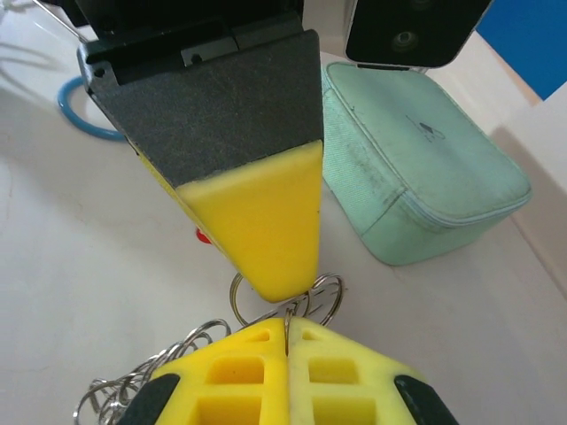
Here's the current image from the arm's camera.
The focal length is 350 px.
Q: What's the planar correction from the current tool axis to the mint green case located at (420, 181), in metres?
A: right: 0.136 metres; down: 0.058 metres
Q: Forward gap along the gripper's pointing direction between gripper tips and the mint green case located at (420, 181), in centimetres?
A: 25.9 centimetres
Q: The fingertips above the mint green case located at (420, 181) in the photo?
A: no
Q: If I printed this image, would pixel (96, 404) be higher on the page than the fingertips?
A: no
